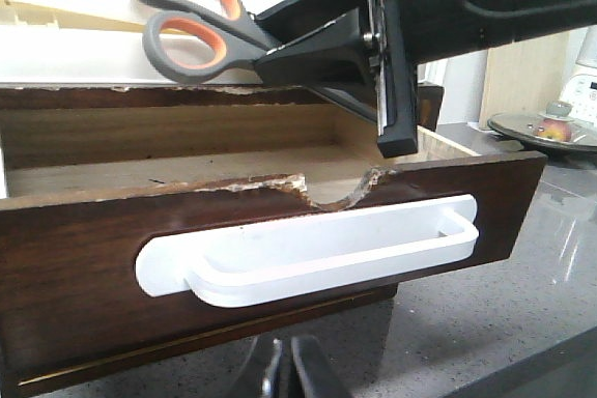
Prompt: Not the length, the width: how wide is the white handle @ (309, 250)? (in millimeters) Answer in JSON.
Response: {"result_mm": 37}

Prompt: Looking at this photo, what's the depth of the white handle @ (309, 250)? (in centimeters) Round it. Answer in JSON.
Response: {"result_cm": 26}

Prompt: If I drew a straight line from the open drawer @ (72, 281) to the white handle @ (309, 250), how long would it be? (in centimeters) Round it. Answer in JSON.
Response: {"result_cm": 11}

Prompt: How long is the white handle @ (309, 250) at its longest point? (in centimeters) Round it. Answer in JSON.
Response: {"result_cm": 18}

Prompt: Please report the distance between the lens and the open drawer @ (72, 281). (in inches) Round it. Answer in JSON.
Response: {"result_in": 9}

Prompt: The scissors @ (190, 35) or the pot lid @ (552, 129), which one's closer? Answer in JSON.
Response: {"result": "scissors"}

